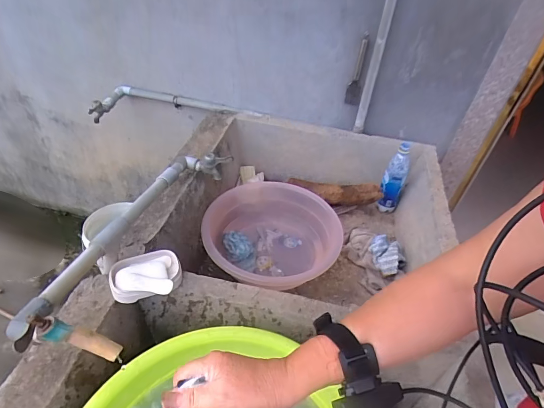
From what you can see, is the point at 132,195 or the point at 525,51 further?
the point at 132,195

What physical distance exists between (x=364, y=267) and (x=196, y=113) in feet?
3.63

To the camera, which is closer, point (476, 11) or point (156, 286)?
point (156, 286)

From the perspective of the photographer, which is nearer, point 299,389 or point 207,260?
point 299,389

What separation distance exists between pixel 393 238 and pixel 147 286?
805mm

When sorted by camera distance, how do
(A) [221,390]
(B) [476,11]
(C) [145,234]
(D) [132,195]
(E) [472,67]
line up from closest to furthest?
(A) [221,390] → (C) [145,234] → (B) [476,11] → (E) [472,67] → (D) [132,195]

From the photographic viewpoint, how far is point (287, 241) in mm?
1071

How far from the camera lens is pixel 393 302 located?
366 millimetres

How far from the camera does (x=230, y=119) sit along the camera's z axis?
1.37 meters

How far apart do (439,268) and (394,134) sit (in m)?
1.01

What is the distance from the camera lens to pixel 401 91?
1.19 metres

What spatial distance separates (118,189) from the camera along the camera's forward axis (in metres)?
2.15

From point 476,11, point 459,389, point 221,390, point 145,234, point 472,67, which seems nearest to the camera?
point 221,390

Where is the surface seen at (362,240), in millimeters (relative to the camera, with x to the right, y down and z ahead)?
(268, 108, 1021)

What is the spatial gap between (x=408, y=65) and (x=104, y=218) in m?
1.64

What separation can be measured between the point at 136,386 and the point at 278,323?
0.833 ft

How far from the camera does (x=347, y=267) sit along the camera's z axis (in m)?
1.03

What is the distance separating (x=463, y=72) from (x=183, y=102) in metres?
1.15

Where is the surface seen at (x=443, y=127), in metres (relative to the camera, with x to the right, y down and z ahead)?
(0.605, -0.272, 1.217)

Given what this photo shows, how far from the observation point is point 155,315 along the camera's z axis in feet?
2.34

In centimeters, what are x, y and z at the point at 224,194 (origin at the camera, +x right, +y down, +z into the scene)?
(-14.6, -2.9, 106.8)

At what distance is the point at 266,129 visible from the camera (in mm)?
1381

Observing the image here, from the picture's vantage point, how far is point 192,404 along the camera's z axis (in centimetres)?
32.7
